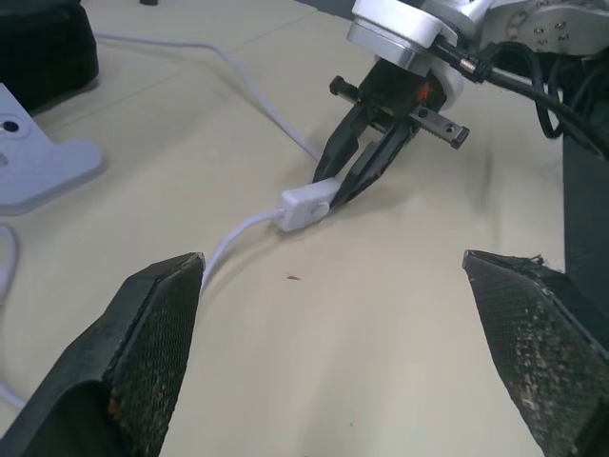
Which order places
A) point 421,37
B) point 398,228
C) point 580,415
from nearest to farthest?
1. point 580,415
2. point 421,37
3. point 398,228

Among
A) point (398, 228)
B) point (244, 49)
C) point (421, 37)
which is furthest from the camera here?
point (244, 49)

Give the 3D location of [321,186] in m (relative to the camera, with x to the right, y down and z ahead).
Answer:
(0.011, -0.030, 0.261)

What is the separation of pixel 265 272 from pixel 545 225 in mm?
244

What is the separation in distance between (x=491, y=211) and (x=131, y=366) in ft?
1.027

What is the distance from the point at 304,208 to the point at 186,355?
16.9cm

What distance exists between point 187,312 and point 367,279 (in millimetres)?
166

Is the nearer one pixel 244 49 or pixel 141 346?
pixel 141 346

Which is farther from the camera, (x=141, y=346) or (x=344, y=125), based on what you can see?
(x=344, y=125)

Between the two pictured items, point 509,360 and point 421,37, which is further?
point 421,37

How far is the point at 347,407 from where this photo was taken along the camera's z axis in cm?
18.4

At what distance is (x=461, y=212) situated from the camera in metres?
0.302

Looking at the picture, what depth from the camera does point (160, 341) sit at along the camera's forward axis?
0.235ft

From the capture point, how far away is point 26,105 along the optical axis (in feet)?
1.002

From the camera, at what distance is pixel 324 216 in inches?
10.56

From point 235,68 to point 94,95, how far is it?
147mm

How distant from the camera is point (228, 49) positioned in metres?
0.442

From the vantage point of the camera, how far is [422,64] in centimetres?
22.4

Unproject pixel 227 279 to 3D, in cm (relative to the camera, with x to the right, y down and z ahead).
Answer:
(-4.5, 2.9, 22.0)

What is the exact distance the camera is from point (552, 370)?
0.066m

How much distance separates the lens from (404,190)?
1.005 ft

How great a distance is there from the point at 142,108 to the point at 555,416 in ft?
1.165

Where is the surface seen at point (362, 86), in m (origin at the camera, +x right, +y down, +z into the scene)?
(0.041, -0.102, 0.264)
